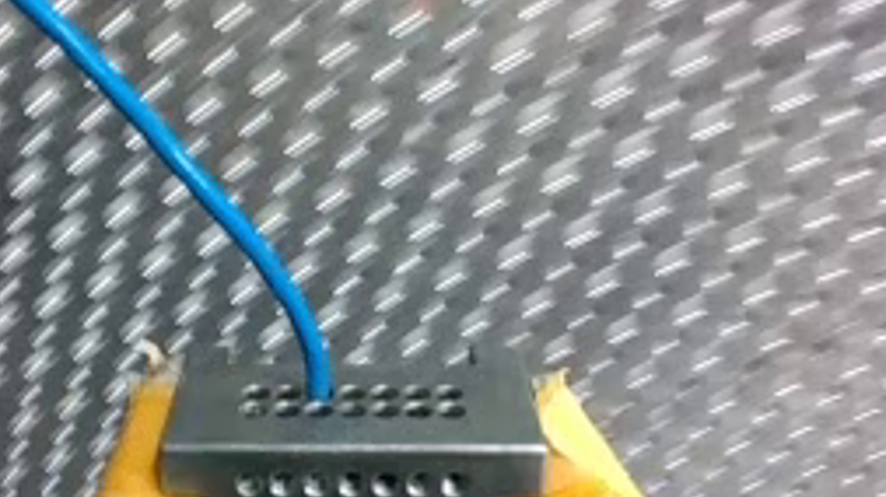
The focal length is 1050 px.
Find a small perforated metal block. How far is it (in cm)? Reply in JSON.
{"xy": [407, 453], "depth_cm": 10.7}
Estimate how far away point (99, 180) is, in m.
0.305
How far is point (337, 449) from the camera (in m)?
0.108
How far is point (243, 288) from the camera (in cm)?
32.5
